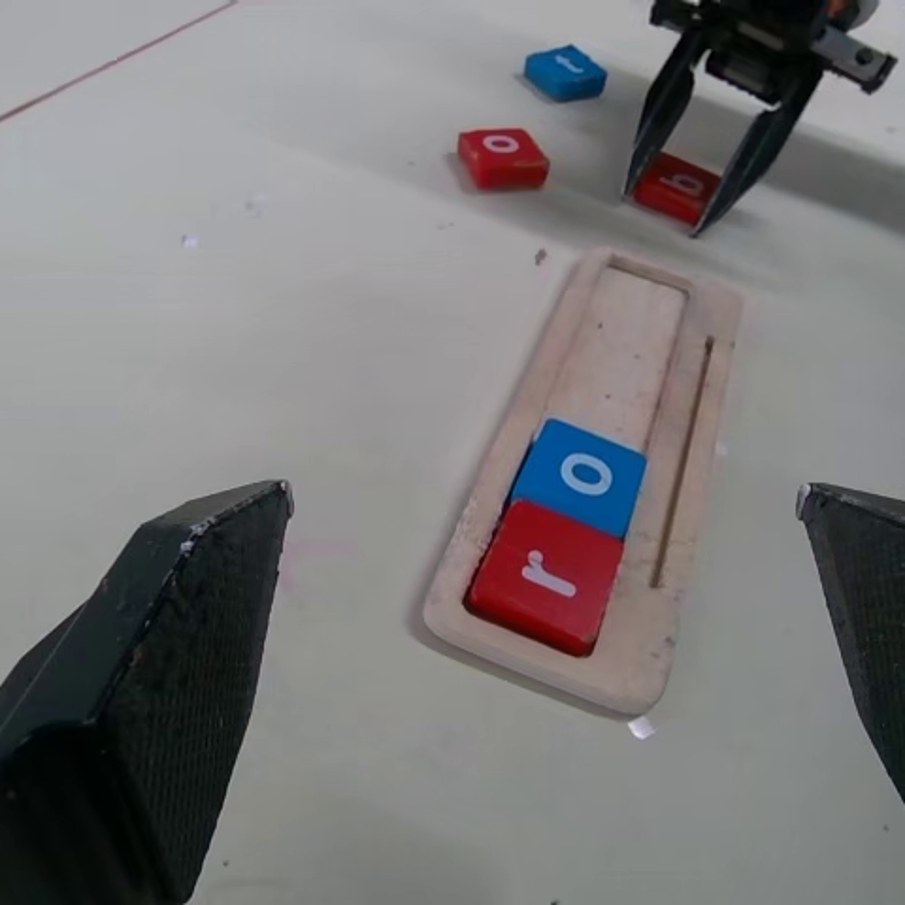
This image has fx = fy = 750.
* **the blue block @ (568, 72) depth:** 35 cm
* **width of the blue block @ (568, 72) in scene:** 4 cm
